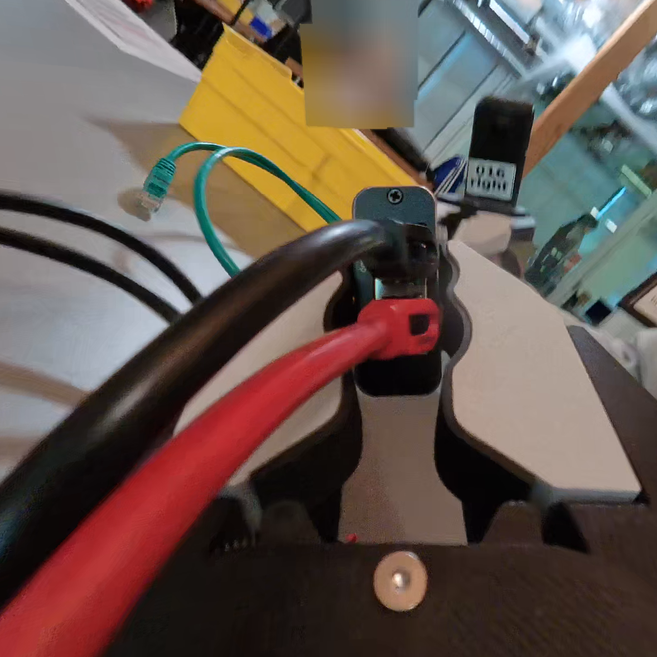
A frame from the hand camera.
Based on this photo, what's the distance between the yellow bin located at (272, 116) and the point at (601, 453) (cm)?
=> Estimated: 42.5 cm.
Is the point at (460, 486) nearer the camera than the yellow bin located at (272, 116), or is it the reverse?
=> The point at (460, 486) is the nearer one.
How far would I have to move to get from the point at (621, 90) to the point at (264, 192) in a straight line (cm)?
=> Best guess: 427.8 cm.
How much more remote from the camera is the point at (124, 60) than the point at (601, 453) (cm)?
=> My estimate is 42.8 cm.
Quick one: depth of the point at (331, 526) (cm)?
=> 19.2 cm.
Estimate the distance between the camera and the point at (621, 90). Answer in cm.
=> The point at (621, 90) sits about 326.5 cm away.
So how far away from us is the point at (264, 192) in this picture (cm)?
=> Close to 45.3 cm.
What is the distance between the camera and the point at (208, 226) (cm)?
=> It's about 26.7 cm away.
